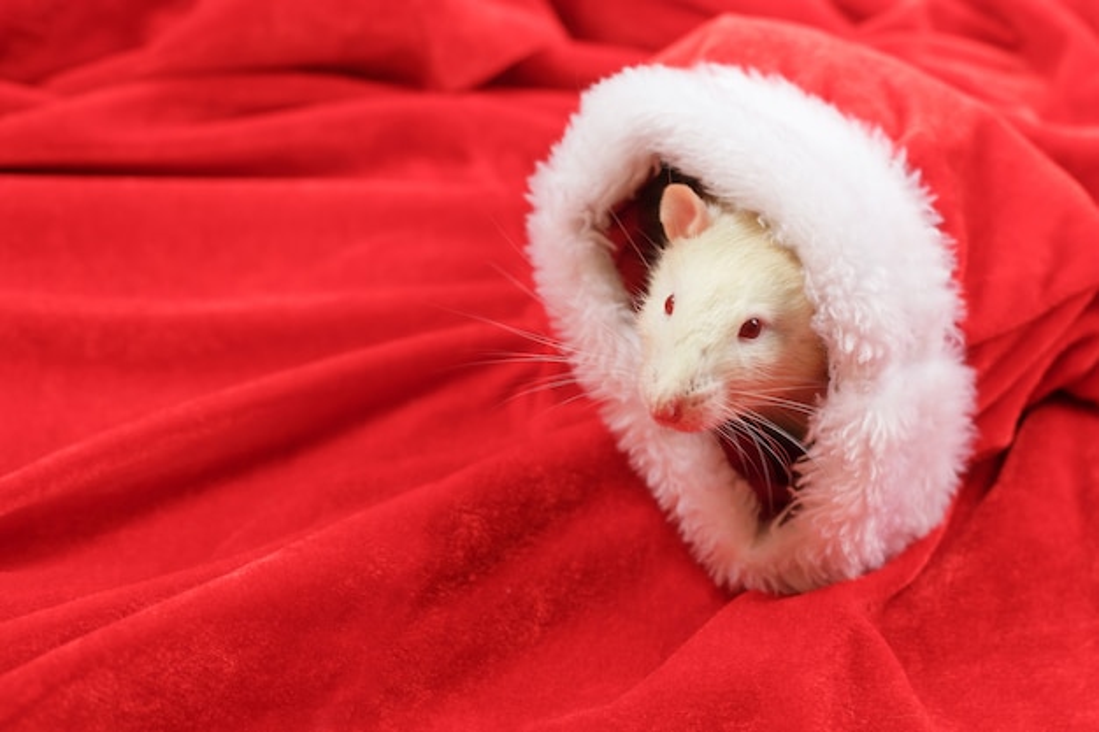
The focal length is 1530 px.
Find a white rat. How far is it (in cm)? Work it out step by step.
Pixel: (729, 330)
Edge pixels: (687, 186), (768, 481)
Span in the image = √((768 - 687)² + (481 - 186)²) = 306 px
Real span ≈ 7.2 cm
Distance from the camera = focal length × real span / span in the image = 1530 × 7.2 / 306 = 36.0 cm
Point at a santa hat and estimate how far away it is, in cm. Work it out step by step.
Pixel: (845, 285)
Edge pixels: (639, 69), (892, 553)
Span in the image = √((892 - 639)² + (553 - 69)²) = 546 px
Real span ≈ 13.2 cm
Distance from the camera = focal length × real span / span in the image = 1530 × 13.2 / 546 = 37.0 cm
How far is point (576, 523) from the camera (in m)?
0.40
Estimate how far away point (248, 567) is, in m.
0.37
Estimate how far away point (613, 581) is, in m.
0.39
